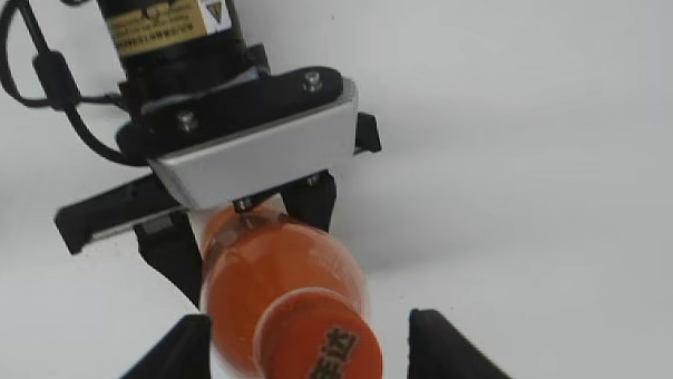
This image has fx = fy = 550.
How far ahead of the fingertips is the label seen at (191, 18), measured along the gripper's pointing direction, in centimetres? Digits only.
12.7

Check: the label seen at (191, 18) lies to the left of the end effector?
yes

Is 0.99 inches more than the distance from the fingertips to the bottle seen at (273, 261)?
no

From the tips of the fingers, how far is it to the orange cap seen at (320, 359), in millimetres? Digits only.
2

